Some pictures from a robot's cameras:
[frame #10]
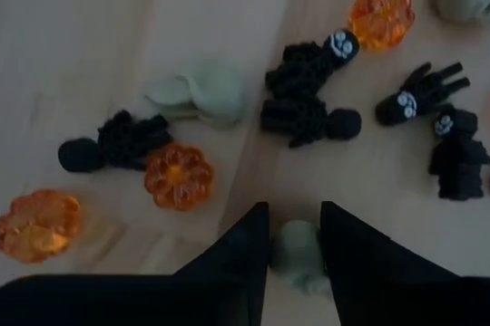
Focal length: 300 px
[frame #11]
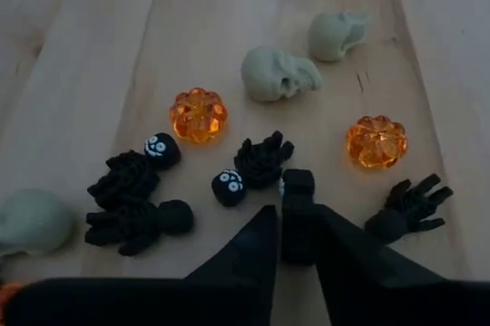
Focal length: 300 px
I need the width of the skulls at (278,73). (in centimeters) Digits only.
2.2
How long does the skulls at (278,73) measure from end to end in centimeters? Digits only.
3.0
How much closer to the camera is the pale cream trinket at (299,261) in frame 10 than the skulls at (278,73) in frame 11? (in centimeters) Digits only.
2.8
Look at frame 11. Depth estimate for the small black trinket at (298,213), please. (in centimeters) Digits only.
9.9
